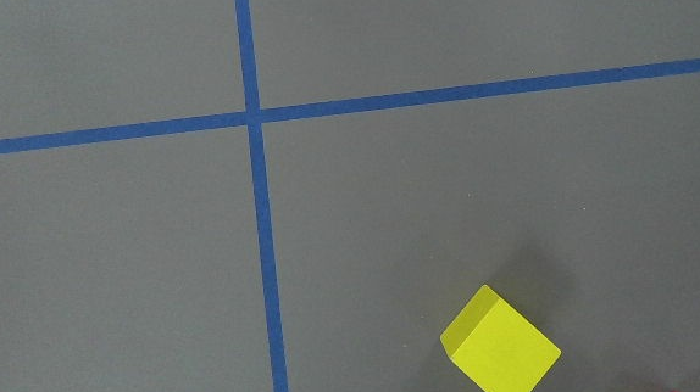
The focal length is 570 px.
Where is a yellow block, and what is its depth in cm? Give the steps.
Pixel: (490, 341)
Edges: (458, 314), (536, 382)
Size in the image = √((536 − 458)² + (382 − 314)²) = 103 px
Physical size ≈ 6.5 cm
Distance from the camera = focal length × physical size ÷ size in the image = 570 × 6.5 ÷ 103 = 36.0 cm
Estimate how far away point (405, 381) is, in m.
0.396
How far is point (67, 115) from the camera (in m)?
0.406
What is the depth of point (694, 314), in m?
0.403
